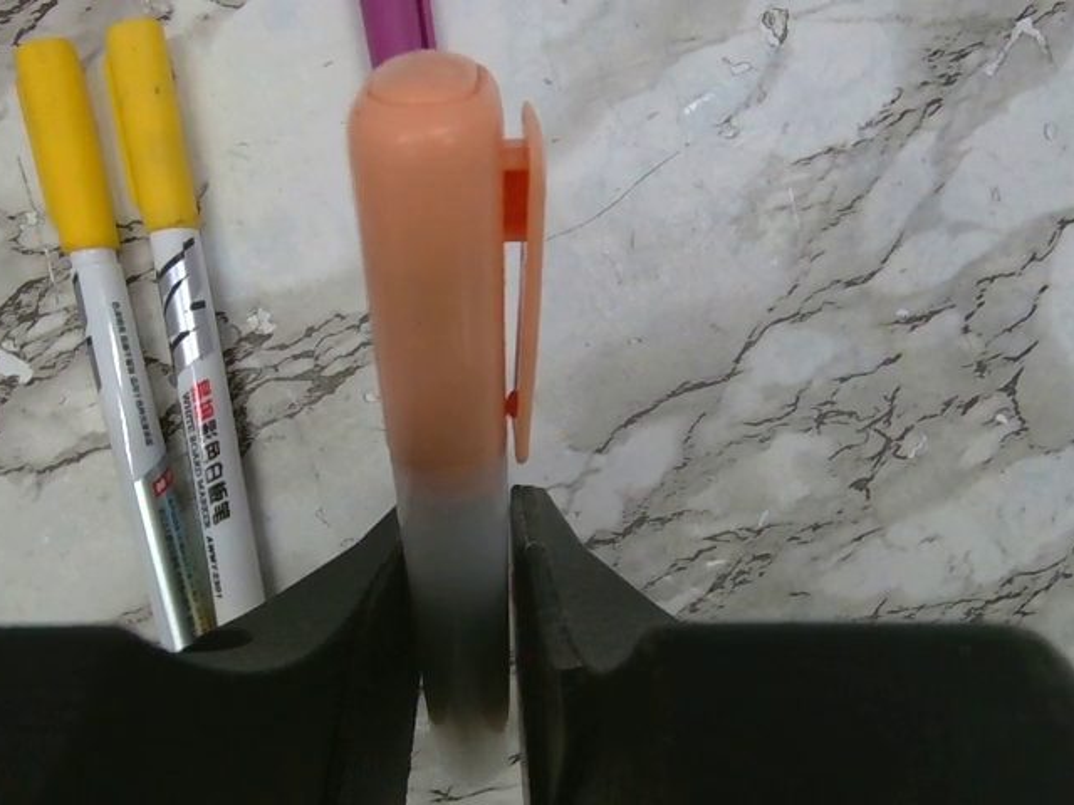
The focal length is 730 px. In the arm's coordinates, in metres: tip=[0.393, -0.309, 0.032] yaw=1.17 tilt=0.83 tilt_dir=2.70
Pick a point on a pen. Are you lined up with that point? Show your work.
Pen: at (138, 57)
Spot straight below the gripper: (473, 502)
Gap right in the picture ≈ -0.066 m
Gap up in the picture ≈ 0.090 m
Picture right, in the arm's axes = (cos(yaw), sin(yaw)) = (cos(1.17), sin(1.17)) = (0.390, 0.921)
Picture up, in the arm's axes = (-sin(yaw), cos(yaw)) = (-0.921, 0.390)
Move = gap right · picture right + gap up · picture up = -0.066 · (0.390, 0.921) + 0.090 · (-0.921, 0.390) = (-0.109, -0.026) m
Target = tip + move = (0.393, -0.309) + (-0.109, -0.026) = (0.284, -0.335) m
Distance to move = √((-0.109)² + (-0.026)²) = 0.112 m
Lined up (within 0.02 m)? 0.112 ≥ 0.02, so no
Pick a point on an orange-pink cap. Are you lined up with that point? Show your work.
Orange-pink cap: at (450, 180)
Spot straight below the gripper: (473, 502)
Gap right in the picture ≈ -0.002 m
Gap up in the picture ≈ 0.041 m
Picture right, in the arm's axes = (cos(yaw), sin(yaw)) = (cos(1.17), sin(1.17)) = (0.390, 0.921)
Picture up, in the arm's axes = (-sin(yaw), cos(yaw)) = (-0.921, 0.390)
Move = gap right · picture right + gap up · picture up = -0.002 · (0.390, 0.921) + 0.041 · (-0.921, 0.390) = (-0.039, 0.014) m
Target = tip + move = (0.393, -0.309) + (-0.039, 0.014) = (0.354, -0.295) m
Distance to move = √((-0.039)² + 0.014²) = 0.041 m
Lined up (within 0.02 m)? 0.041 ≥ 0.02, so no
